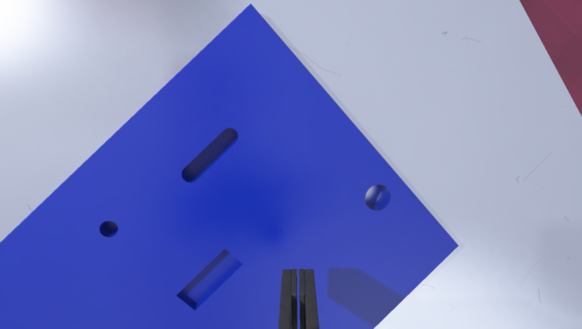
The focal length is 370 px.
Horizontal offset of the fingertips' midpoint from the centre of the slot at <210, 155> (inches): 2 inches
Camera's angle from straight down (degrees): 15°
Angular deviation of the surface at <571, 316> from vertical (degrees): 90°
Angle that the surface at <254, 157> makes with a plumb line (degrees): 90°
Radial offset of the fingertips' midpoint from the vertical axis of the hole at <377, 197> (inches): 2 inches
